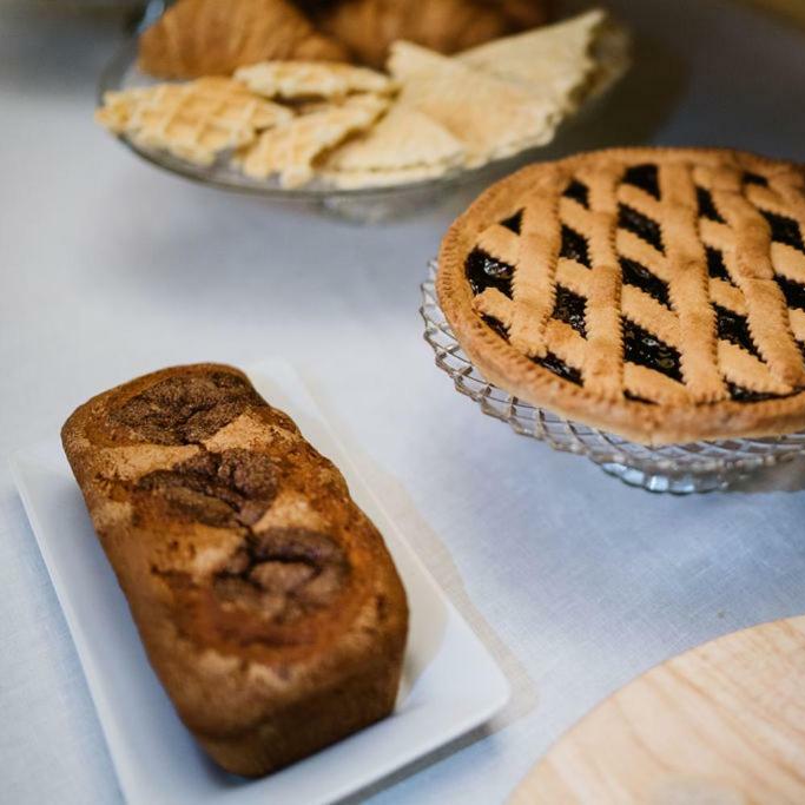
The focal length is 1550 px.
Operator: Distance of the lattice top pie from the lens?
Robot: 91.3 centimeters
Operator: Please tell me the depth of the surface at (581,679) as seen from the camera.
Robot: 83.8 centimeters
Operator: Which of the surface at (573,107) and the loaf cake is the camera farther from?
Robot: the surface at (573,107)
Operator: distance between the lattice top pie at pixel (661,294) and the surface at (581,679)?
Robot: 23.2 centimeters
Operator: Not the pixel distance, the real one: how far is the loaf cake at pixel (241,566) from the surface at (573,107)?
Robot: 48.6 centimeters
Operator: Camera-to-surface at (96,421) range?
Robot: 85.5 centimeters
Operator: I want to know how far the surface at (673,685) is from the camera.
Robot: 78.1 centimeters
